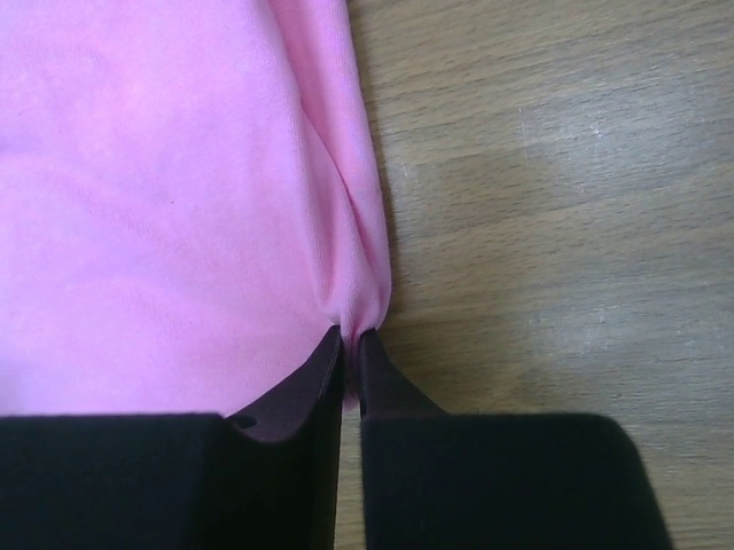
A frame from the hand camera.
* **lens-to-surface at (166,99) distance:** 0.148 meters
* **depth reading for the surface at (434,377):** 0.152 meters
* **the surface at (704,526) observed depth:** 0.138 meters
* **direct distance the surface at (166,99)–the surface at (434,377):** 0.128 meters
* **the surface at (366,30) depth from viewpoint:** 0.137 meters
* **closer to camera (the surface at (629,204) vs the surface at (85,199)):** The surface at (629,204)
* **the surface at (85,199) ↔ the surface at (704,526) distance:** 0.233 meters
